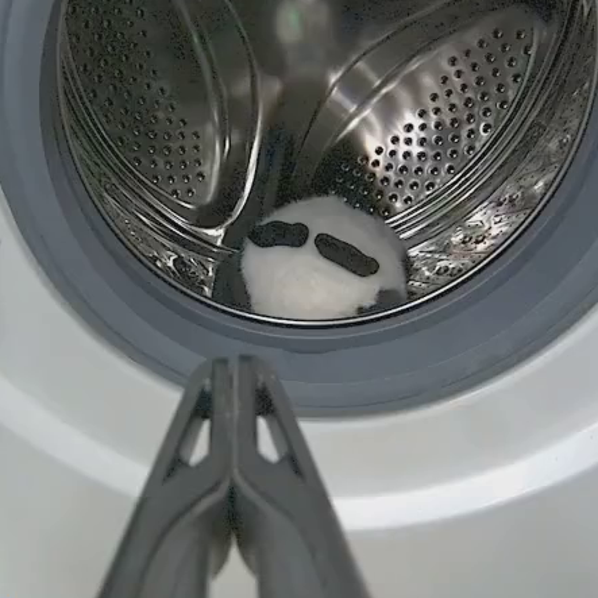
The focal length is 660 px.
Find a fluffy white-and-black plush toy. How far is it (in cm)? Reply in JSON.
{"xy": [324, 253], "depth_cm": 52.2}
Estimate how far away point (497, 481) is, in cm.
42.1
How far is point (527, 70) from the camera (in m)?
0.635
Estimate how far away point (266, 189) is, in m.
0.700
